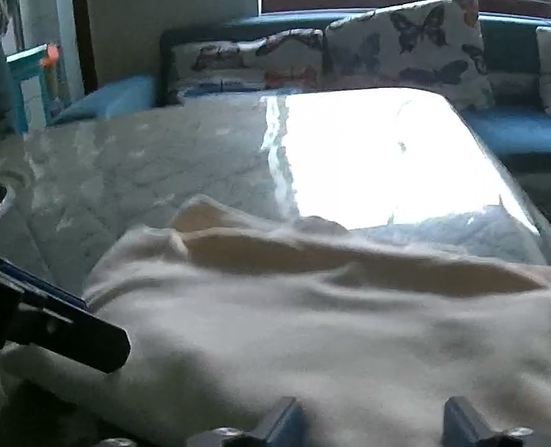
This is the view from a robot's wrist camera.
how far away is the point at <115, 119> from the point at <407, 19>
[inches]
approximately 57.2 inches
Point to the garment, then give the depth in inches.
<344, 335>, 7.8 inches
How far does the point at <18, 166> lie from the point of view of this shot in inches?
approximately 23.5 inches
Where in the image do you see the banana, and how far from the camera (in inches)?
not found
